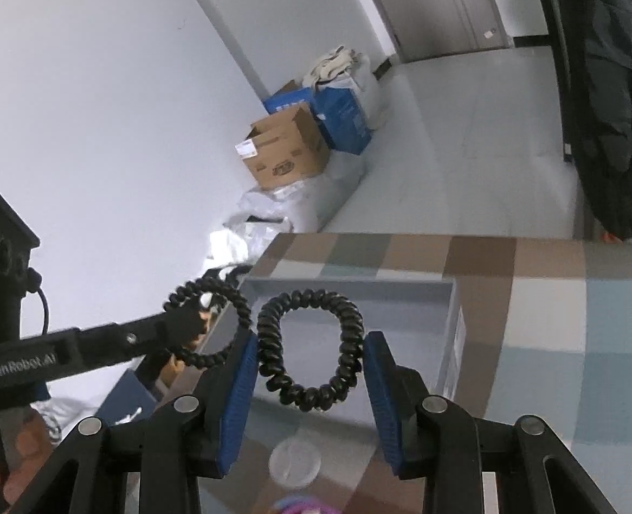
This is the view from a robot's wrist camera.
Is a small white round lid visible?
Yep

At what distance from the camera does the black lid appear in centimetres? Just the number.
Can't see any black lid

